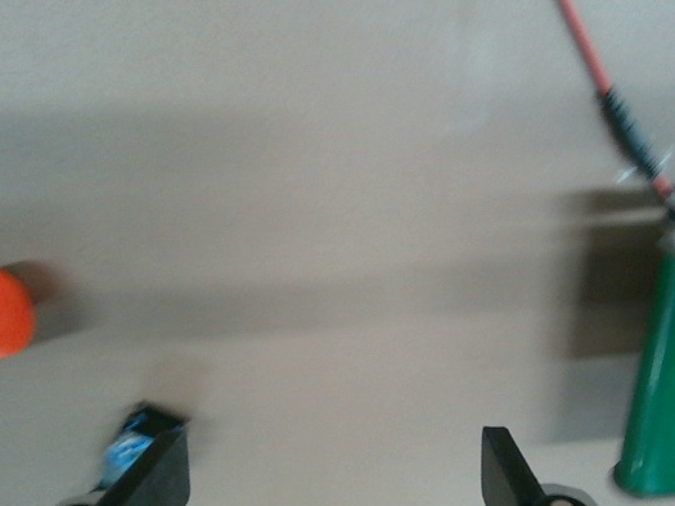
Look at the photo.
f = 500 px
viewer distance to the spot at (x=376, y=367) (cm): 31
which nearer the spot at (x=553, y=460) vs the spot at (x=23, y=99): spot at (x=23, y=99)
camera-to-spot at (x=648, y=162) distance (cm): 27
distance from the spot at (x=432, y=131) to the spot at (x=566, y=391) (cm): 20
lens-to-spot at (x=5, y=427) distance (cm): 31
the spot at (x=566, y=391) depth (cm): 33
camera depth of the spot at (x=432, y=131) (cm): 26
